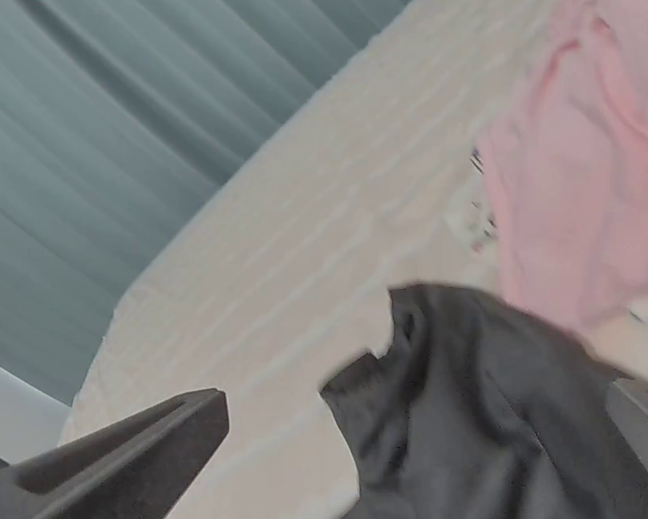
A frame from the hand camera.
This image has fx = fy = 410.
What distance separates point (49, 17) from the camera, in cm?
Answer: Approx. 114.7 cm
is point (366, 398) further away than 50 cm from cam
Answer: No
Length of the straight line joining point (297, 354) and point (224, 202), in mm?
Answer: Approx. 721 mm
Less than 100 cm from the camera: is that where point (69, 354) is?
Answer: No
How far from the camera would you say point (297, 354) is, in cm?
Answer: Approx. 38.0 cm
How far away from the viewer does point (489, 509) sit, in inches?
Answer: Approx. 6.6 in
